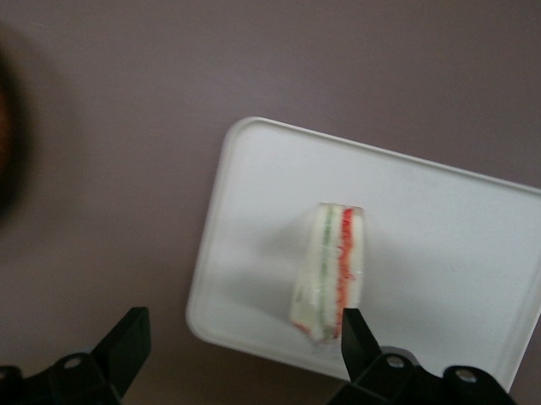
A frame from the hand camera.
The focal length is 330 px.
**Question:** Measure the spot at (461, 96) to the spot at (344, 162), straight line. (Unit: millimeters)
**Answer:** ~139 millimeters

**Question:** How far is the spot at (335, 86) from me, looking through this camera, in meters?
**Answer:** 0.356 meters from the camera.

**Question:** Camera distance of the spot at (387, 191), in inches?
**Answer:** It's roughly 14.3 inches from the lens.

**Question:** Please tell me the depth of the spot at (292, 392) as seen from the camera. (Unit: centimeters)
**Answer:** About 40.1 centimeters from the camera.

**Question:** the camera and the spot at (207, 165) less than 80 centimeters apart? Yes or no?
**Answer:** Yes.

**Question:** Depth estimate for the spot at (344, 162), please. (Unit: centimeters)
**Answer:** It's roughly 36.4 centimeters from the lens.

